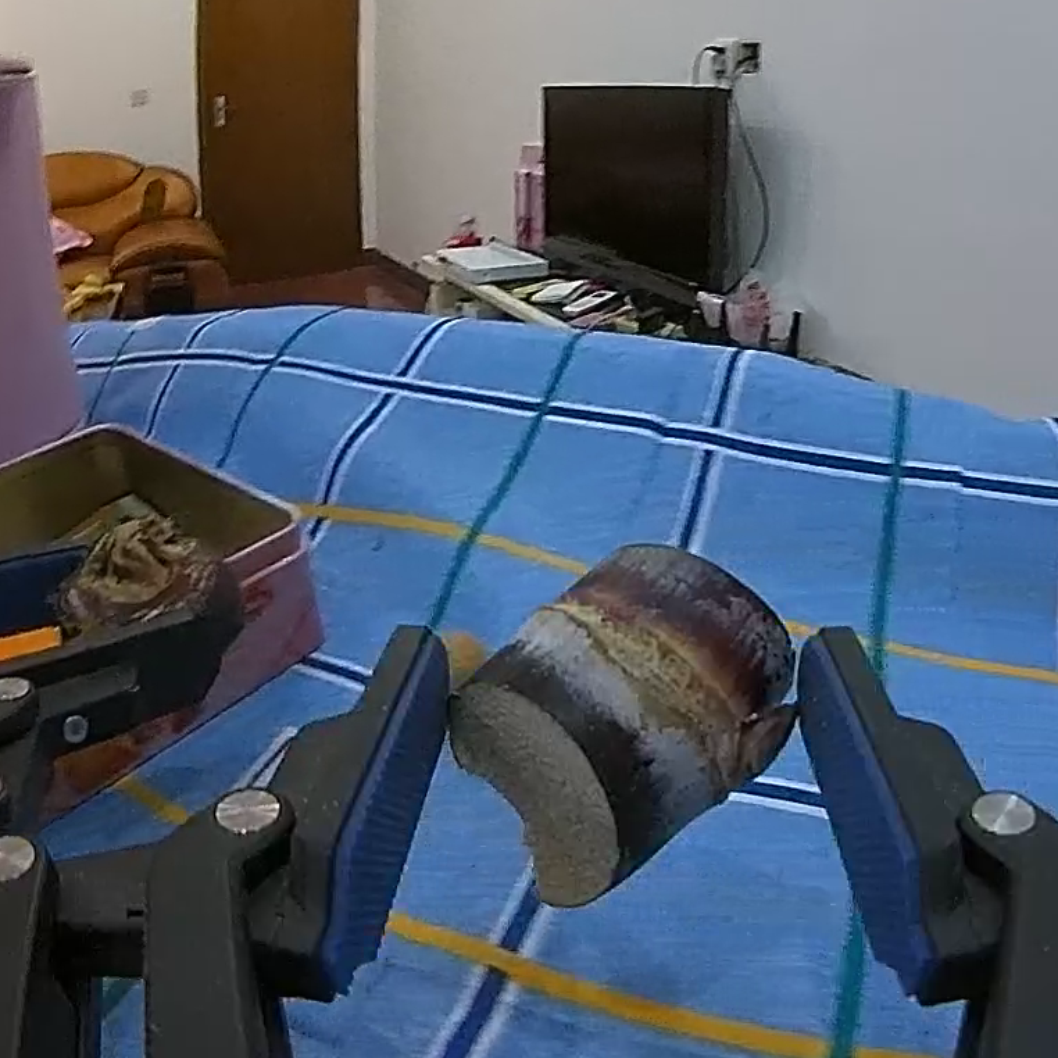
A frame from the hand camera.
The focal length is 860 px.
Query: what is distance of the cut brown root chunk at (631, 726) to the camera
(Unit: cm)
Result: 10 cm
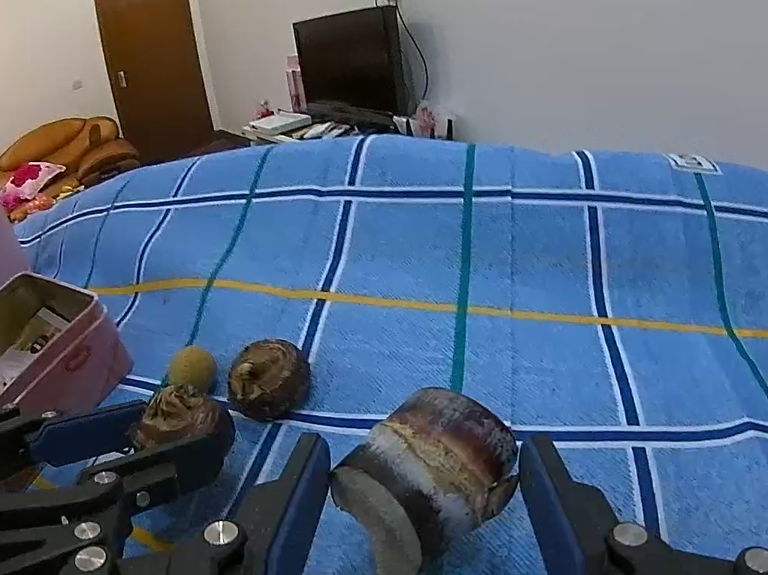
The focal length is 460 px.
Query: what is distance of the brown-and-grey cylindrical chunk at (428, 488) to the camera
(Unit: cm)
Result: 10 cm
